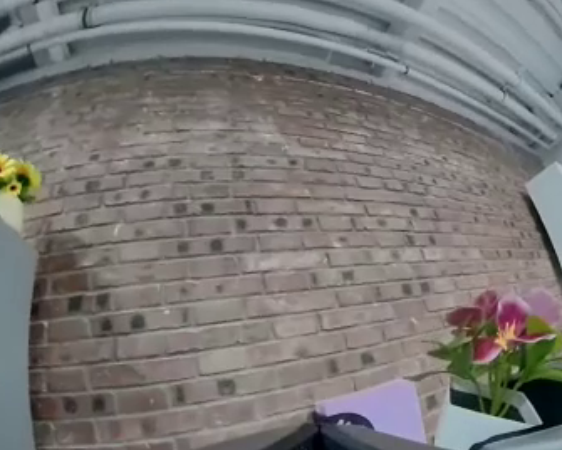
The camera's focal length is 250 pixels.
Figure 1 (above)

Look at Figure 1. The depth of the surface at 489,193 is 1.173m.
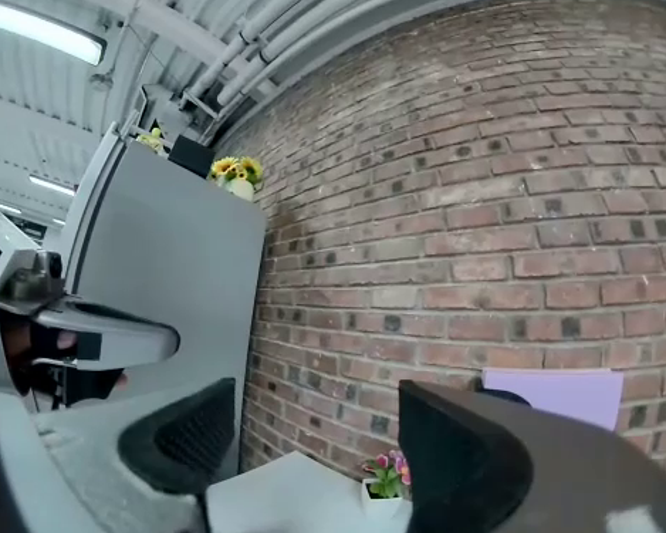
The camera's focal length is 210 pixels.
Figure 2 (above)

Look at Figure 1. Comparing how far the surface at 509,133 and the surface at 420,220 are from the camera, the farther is the surface at 509,133.
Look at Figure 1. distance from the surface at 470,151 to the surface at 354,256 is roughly 1.285m
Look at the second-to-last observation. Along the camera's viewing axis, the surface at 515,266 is 0.928m out.
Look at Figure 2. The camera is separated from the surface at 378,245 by 0.549m.
